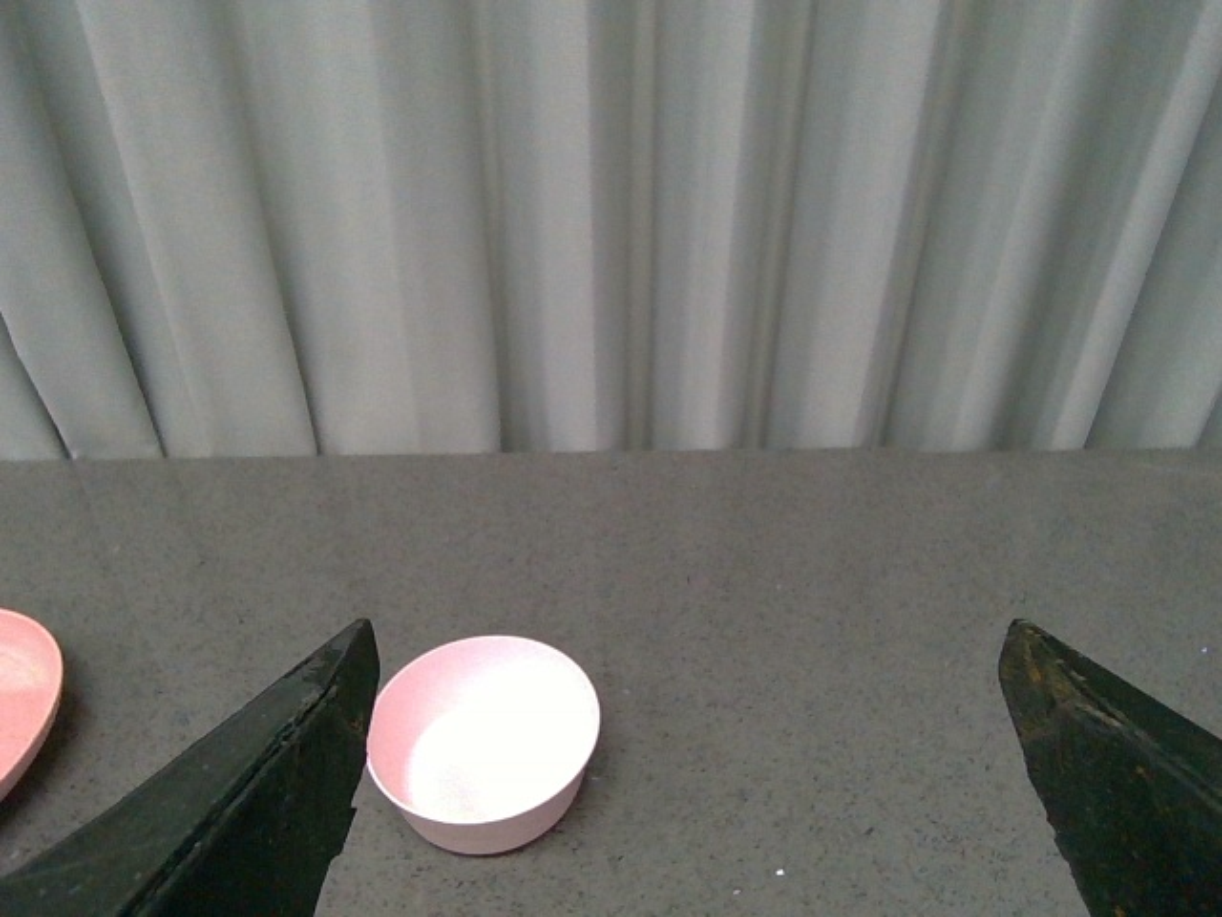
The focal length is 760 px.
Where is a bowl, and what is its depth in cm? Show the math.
Location: (482, 740)
Edges: (484, 637), (484, 854)
Span in the image = 854 - 637 = 217 px
Real span ~ 12.4 cm
Distance from the camera = focal length * real span / span in the image = 760 * 12.4 / 217 = 43.4 cm
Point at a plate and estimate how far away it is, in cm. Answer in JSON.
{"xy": [21, 696], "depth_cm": 45.3}
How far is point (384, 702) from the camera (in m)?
0.426
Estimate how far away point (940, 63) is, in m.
0.596
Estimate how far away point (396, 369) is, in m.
0.679
